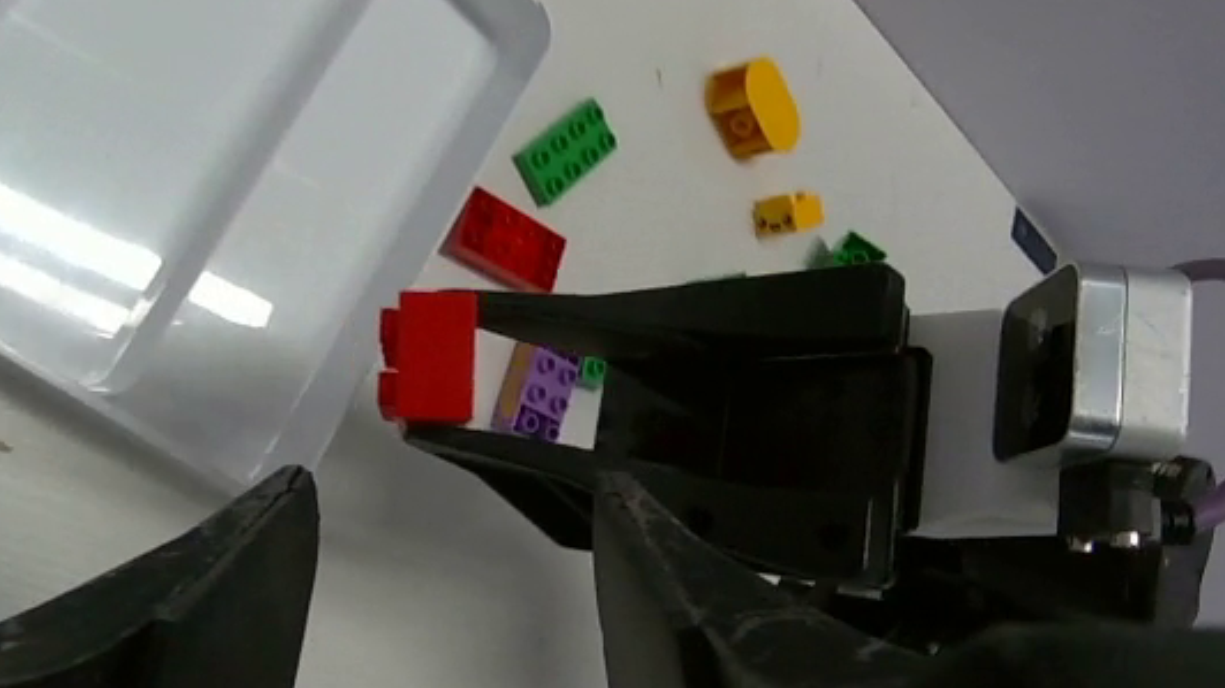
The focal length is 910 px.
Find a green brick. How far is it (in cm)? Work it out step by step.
Position in the image: (576, 143)
Edge pixels: (549, 130), (584, 175)
Span in pixels = √((584 − 549)² + (175 − 130)²) = 57 px
Actual span ≈ 3.1 cm
Depth = focal length × actual span / span in pixels = 910 × 3.1 / 57 = 49.5 cm
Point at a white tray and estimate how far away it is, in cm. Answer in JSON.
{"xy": [162, 182], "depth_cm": 36.4}
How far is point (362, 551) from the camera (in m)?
0.43
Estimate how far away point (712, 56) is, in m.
0.57
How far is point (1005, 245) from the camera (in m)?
0.83
